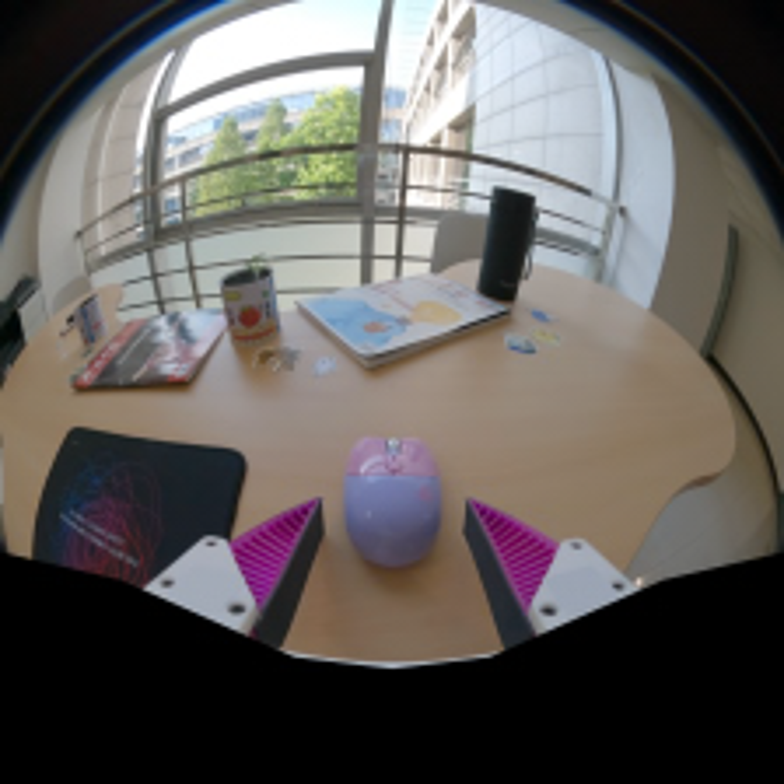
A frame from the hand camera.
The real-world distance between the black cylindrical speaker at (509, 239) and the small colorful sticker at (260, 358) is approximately forty-four centimetres.
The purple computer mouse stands five centimetres high.
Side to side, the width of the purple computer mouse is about six centimetres.
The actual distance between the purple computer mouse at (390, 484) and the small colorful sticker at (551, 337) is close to thirty-nine centimetres.
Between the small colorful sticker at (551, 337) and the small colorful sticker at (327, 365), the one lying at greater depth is the small colorful sticker at (551, 337).
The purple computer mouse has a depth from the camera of seventeen centimetres.
